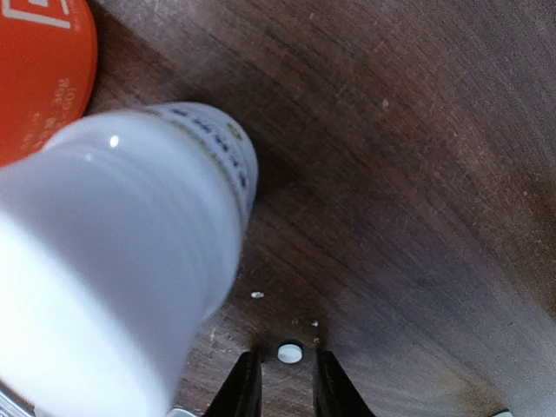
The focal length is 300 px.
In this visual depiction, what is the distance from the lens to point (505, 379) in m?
0.109

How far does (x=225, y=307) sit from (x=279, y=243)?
1.12 inches

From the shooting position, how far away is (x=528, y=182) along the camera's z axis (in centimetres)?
7.1

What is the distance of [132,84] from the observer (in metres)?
0.064

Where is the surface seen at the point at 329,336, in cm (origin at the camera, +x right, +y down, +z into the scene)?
(1.6, 4.3, 9.1)

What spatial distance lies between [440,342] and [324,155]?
8.6cm

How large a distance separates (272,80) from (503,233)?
8.4 cm

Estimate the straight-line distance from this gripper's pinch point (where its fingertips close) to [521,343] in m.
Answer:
0.114

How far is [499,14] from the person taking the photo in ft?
0.176

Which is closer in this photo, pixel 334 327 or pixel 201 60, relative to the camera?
pixel 201 60

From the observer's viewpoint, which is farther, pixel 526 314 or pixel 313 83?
pixel 526 314

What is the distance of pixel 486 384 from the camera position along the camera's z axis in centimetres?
10.9

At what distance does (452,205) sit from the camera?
74 millimetres

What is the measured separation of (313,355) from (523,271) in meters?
0.085

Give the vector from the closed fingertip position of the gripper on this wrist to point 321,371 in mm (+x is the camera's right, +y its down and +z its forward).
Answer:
(10, -5, -13)

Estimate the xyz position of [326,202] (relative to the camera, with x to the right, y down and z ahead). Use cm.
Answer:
(1.1, -0.1, 7.4)

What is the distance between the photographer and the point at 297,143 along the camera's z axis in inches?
2.72

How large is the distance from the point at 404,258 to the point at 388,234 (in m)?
0.010

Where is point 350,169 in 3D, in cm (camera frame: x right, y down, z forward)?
(1.7, -0.9, 7.1)

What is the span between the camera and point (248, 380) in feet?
0.241

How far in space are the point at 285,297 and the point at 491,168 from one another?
7.2 cm

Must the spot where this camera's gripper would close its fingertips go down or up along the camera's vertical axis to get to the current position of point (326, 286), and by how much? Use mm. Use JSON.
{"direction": "up", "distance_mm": 31}

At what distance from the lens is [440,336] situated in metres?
0.093

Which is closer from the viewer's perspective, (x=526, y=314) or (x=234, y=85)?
(x=234, y=85)

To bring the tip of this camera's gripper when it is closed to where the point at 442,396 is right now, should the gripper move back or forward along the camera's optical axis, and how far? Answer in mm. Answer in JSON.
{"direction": "forward", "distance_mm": 18}
